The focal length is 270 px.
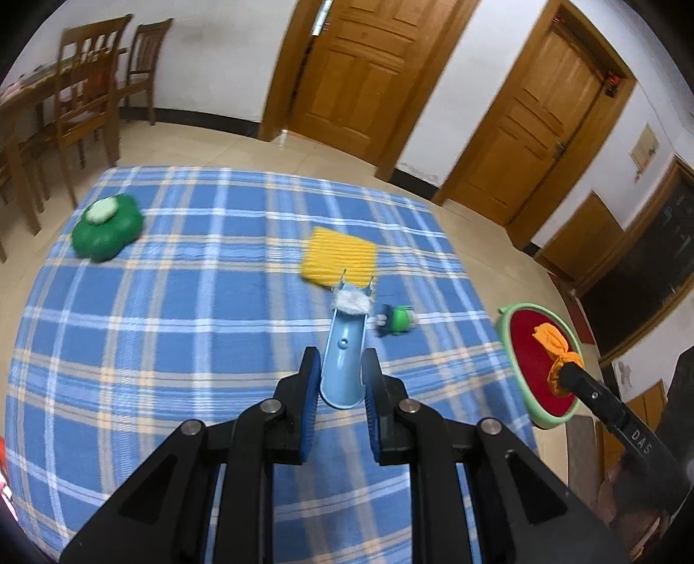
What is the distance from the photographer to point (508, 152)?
5.191 feet

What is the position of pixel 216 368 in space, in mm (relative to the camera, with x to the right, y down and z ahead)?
(-98, 62, 182)

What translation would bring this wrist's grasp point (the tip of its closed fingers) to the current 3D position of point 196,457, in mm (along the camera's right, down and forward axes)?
(-37, 8, -81)

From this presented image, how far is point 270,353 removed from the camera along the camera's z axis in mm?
206

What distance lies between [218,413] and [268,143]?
184.9 centimetres

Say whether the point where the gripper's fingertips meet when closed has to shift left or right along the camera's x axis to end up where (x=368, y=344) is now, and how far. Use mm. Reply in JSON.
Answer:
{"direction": "right", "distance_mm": 23}

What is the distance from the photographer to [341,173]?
5.292 ft

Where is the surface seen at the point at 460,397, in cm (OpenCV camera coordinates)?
(11.6, 11.0, 23.2)

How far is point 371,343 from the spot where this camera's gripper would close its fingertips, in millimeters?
116

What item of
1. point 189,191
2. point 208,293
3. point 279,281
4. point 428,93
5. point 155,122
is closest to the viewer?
point 208,293

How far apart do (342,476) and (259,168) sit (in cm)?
153.2

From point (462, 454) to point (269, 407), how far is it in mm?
60

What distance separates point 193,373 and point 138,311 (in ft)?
0.259

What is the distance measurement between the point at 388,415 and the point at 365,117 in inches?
78.78

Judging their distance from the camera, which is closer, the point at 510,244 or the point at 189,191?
the point at 189,191

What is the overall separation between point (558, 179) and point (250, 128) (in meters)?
2.401

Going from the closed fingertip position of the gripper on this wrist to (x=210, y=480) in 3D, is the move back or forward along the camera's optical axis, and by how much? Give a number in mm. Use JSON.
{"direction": "back", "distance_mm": 79}

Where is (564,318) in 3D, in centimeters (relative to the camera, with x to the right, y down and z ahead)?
(179.4, 25.2, 160.7)

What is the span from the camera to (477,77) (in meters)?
1.074

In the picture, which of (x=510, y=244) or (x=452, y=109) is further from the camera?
(x=510, y=244)

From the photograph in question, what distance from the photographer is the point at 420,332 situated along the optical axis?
0.269 m

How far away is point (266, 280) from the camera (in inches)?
9.79

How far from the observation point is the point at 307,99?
1620 mm

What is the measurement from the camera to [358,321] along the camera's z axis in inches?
5.23

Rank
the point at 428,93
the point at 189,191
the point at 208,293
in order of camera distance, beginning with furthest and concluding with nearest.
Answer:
1. the point at 428,93
2. the point at 189,191
3. the point at 208,293

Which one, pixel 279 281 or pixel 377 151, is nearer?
pixel 279 281

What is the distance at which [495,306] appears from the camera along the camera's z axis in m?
1.306
